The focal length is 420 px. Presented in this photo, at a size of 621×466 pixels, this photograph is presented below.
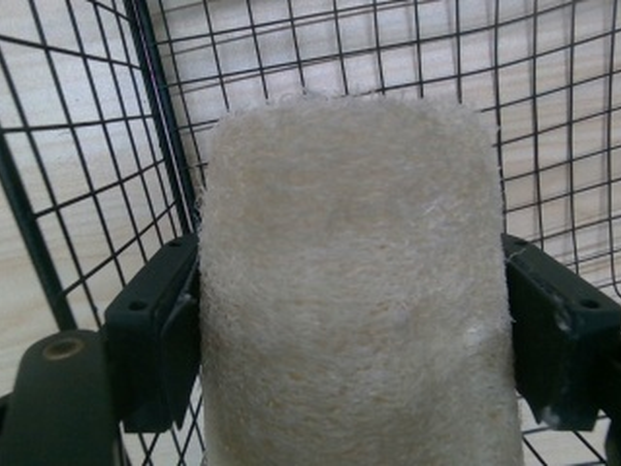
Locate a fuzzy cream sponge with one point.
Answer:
[356, 292]

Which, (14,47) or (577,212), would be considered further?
(577,212)

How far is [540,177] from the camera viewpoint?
153 millimetres

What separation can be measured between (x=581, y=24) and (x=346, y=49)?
7.8cm

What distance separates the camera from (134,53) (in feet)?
0.43

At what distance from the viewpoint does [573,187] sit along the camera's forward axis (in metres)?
0.15

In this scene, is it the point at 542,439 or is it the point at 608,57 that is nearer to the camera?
the point at 608,57

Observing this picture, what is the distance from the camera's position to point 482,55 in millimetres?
140

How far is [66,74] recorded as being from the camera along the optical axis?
0.434 ft

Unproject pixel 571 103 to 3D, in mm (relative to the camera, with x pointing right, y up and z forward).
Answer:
(90, 45, 146)

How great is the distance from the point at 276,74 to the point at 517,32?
80 millimetres

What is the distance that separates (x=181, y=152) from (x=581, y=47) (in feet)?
0.45

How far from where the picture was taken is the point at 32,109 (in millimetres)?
135

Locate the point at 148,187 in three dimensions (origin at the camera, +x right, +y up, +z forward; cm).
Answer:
(-5.6, 1.6, 14.4)

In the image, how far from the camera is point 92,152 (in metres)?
0.14

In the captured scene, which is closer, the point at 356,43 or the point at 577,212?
the point at 356,43

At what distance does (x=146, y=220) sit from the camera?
14.8 cm

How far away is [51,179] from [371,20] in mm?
119
